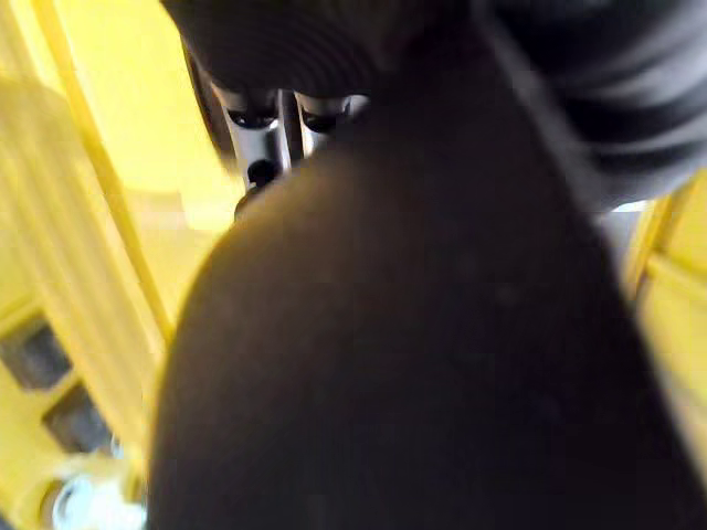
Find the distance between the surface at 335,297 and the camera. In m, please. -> I'd estimate 0.066 m.
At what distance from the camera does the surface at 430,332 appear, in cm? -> Close to 5.7 cm.
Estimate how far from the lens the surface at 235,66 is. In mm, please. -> 77 mm, roughly.
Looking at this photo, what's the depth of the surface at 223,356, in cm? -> Depth: 7.0 cm.
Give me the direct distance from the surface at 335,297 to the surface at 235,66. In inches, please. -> Best guess: 2.2 in.
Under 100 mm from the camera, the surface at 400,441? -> yes
